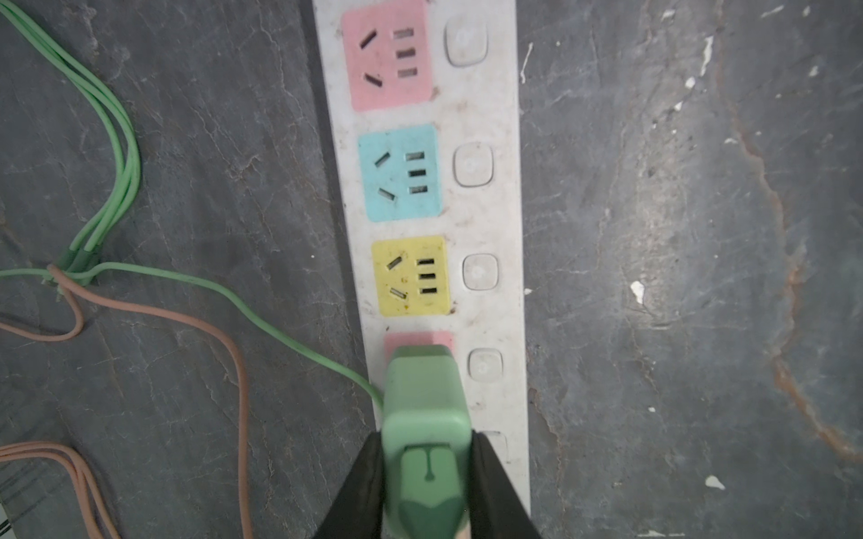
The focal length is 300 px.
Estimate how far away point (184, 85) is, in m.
0.163
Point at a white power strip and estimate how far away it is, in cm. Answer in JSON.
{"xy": [438, 66], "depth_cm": 11.6}
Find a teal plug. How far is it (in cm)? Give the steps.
Location: (427, 433)
Opposite edges: (382, 441), (470, 441)
Span in pixels = 470 - 382 = 88 px
Real span ≈ 2.4 cm
Depth = focal length * real span / span in pixels = 300 * 2.4 / 88 = 8.2 cm
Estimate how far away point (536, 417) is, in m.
0.177
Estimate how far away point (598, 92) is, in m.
0.136
